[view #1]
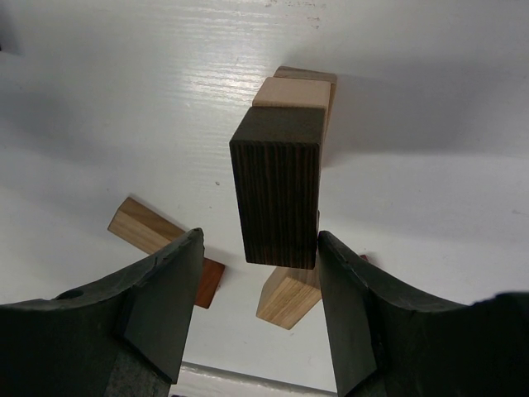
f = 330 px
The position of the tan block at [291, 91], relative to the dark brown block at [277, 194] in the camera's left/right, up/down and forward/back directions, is 0.6cm to the right, 4.3cm up and 1.8cm forward.
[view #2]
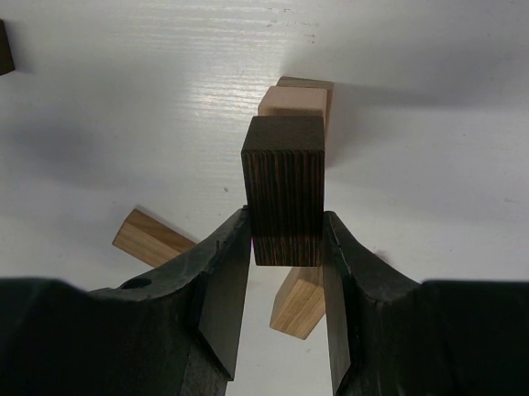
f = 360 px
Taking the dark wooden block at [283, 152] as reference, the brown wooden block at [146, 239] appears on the left side in the photo.
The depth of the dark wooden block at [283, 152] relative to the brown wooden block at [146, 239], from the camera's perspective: closer.
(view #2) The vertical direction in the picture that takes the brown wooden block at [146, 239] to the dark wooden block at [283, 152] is up.
